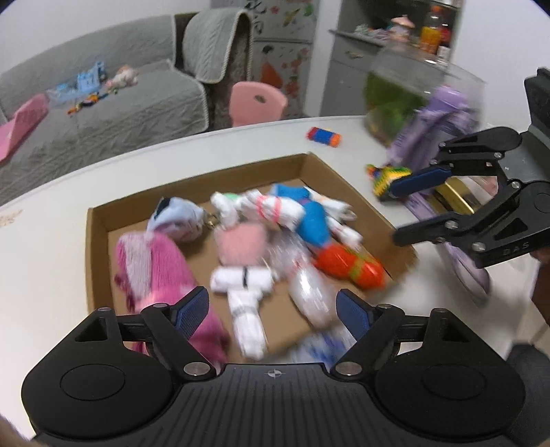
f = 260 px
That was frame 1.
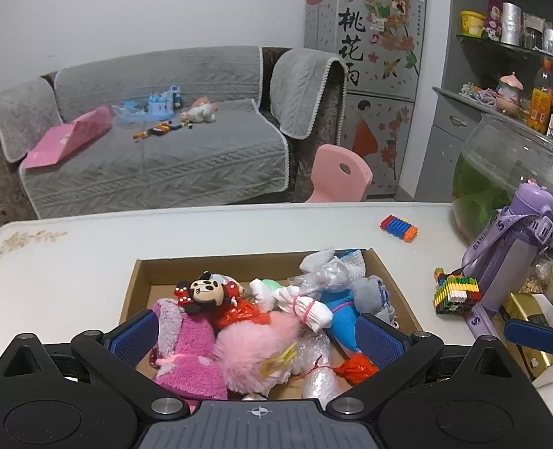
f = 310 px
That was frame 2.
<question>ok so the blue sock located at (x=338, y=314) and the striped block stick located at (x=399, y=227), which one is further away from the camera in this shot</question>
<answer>The striped block stick.</answer>
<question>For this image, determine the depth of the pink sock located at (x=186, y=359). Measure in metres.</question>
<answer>Approx. 0.236 m.</answer>
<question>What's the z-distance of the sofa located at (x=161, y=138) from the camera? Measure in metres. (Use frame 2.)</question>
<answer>Approx. 1.153 m.</answer>
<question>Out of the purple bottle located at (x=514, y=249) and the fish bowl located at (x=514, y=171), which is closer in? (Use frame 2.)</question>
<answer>The purple bottle.</answer>
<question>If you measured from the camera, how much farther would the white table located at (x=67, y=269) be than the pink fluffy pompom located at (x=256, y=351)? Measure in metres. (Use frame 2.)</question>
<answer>Approx. 0.162 m.</answer>
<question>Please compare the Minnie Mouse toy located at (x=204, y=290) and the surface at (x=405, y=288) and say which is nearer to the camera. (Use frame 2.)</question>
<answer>The Minnie Mouse toy located at (x=204, y=290).</answer>
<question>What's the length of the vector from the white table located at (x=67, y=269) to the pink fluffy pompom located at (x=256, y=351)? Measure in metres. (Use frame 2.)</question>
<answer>Approx. 0.356 m.</answer>
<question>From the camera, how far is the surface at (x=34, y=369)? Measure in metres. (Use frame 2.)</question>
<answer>Approx. 0.066 m.</answer>
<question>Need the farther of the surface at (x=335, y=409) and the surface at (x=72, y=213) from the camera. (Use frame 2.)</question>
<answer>The surface at (x=72, y=213).</answer>
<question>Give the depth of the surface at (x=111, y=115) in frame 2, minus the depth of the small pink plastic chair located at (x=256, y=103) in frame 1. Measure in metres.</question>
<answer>0.387 m.</answer>
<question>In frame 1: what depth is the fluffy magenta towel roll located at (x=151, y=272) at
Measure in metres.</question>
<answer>Approx. 0.185 m.</answer>
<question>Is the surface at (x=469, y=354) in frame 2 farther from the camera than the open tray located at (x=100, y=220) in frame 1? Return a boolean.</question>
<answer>False</answer>
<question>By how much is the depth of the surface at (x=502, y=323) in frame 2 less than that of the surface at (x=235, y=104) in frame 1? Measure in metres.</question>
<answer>0.515 m.</answer>
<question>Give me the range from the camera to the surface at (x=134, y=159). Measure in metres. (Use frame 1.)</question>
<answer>Approx. 0.408 m.</answer>
